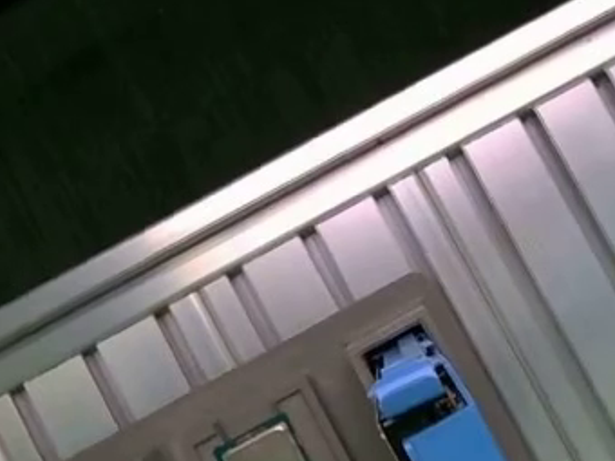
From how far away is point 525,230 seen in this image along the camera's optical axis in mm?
332

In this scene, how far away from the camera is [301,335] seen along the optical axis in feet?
1.097

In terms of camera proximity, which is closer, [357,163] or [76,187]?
[357,163]

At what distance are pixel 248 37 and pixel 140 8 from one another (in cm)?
18.7

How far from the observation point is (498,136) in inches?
13.24

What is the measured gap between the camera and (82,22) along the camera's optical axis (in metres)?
1.212

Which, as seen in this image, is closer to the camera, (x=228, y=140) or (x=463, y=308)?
(x=463, y=308)

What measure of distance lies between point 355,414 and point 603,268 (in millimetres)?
136

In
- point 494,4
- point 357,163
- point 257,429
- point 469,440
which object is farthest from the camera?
point 494,4

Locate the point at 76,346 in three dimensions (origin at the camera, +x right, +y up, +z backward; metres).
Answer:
(-0.109, -0.055, -0.352)

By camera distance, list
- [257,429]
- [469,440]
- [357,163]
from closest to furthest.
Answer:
[469,440]
[257,429]
[357,163]

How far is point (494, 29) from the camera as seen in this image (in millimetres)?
1132

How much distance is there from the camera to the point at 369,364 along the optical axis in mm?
297

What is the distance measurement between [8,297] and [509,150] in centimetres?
105.6

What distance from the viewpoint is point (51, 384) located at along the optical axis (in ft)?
1.155

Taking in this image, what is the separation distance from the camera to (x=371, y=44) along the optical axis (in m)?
1.154

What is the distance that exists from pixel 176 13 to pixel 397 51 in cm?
36.7

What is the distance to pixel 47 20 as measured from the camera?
1.218 m

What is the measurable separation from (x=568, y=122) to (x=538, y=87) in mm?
22

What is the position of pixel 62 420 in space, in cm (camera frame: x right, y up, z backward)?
(-11.6, -9.0, -35.1)

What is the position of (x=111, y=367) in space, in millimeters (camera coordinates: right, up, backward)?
(-92, -65, -350)

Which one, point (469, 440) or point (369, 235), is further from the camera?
point (369, 235)

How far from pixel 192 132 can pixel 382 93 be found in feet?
1.029
